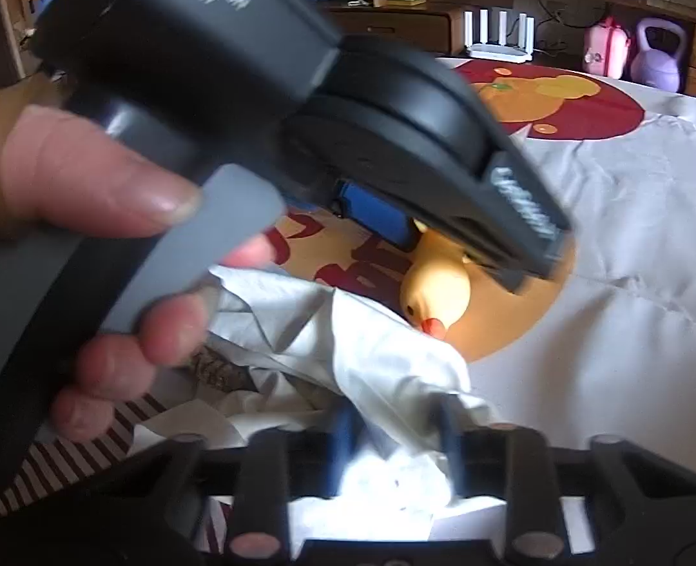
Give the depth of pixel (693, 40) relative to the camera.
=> 101.0 cm
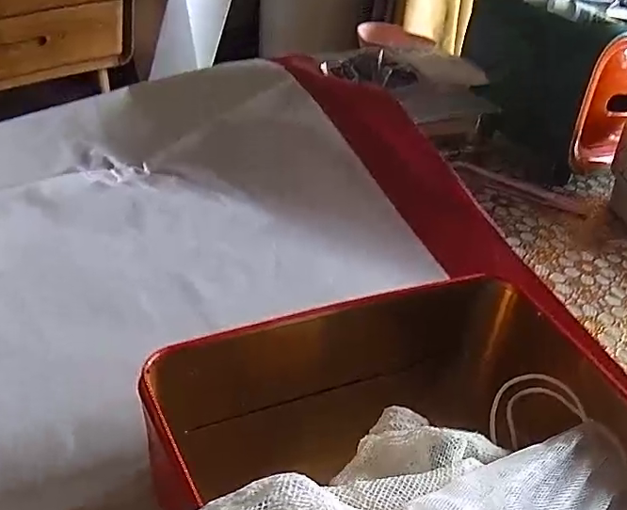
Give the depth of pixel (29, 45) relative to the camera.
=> 145.1 cm
